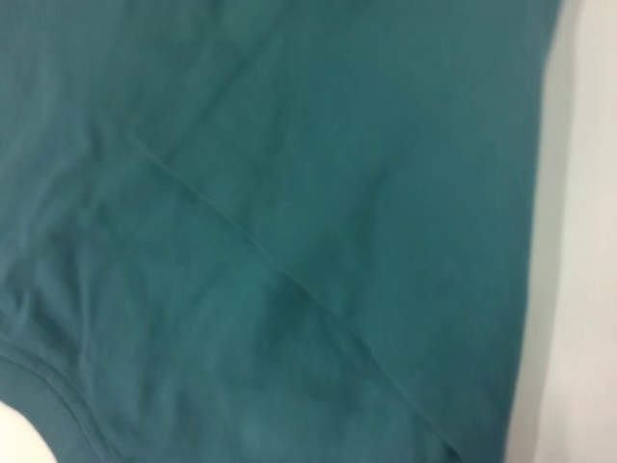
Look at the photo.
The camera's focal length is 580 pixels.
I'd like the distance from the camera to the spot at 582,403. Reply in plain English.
The camera is 203mm from the spot at 582,403.
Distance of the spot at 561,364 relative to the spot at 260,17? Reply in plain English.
Roughly 184mm in a straight line.
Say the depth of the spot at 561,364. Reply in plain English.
Estimated at 206mm.
